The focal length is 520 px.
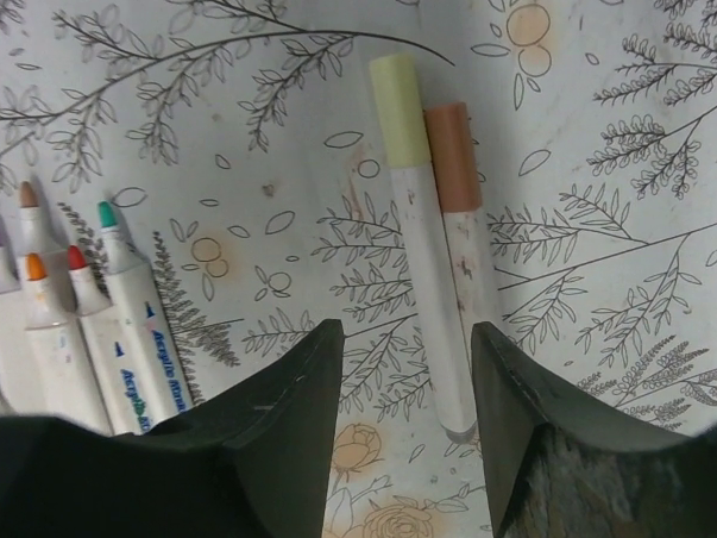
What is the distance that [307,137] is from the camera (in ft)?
0.51

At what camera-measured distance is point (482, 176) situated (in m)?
0.15

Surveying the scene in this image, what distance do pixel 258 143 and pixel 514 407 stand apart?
10.9 cm

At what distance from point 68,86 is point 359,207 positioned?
8.9cm

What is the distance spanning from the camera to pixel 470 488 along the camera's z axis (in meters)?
0.18

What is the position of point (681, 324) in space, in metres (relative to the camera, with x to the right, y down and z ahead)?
(0.110, 0.019, 0.165)

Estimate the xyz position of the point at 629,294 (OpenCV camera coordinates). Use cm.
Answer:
(9.0, 0.9, 16.3)

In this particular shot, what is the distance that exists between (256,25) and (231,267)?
0.07m

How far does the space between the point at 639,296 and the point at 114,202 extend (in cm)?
16.9

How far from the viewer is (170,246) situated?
6.48 inches

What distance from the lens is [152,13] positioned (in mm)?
148

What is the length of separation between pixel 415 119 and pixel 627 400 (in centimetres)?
12.2

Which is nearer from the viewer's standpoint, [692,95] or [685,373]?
[692,95]

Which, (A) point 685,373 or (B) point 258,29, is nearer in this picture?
(B) point 258,29

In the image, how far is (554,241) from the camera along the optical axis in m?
0.16

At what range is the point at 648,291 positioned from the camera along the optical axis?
16.2cm

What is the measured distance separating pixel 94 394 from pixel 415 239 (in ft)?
0.35

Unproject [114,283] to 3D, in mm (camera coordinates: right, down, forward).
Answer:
(-71, 4, 158)

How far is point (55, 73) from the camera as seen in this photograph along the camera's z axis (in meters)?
0.15

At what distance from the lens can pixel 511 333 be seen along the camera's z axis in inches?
6.60
